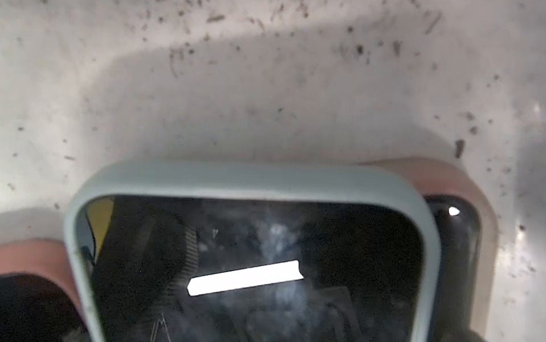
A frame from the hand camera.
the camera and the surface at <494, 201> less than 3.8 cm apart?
no
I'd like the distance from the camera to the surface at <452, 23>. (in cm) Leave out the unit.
7.5
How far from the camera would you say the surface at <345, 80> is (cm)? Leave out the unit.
8.3
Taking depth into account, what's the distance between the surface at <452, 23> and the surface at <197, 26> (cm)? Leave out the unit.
5.1
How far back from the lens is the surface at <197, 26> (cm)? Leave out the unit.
7.8
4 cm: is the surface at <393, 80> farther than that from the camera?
yes
